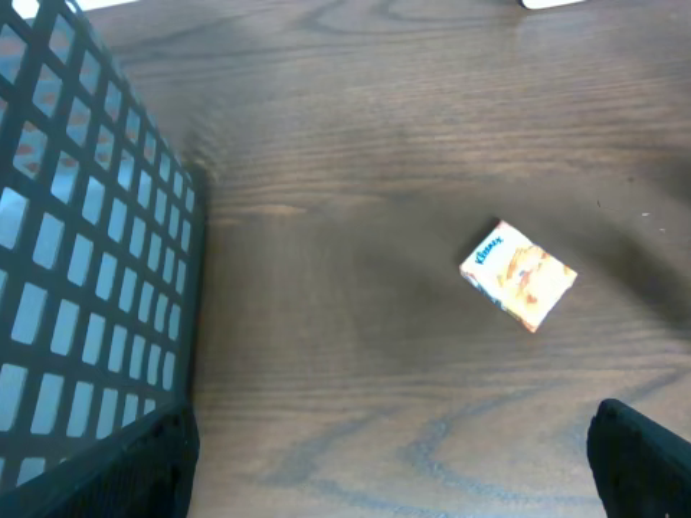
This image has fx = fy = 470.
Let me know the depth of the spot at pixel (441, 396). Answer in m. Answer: 0.35 meters
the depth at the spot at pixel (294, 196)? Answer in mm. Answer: 455 millimeters
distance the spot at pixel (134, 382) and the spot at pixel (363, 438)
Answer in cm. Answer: 16 centimeters
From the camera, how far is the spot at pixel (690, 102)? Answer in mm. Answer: 403 millimeters
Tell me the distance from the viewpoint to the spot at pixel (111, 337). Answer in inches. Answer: 11 inches
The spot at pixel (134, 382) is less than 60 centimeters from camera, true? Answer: yes
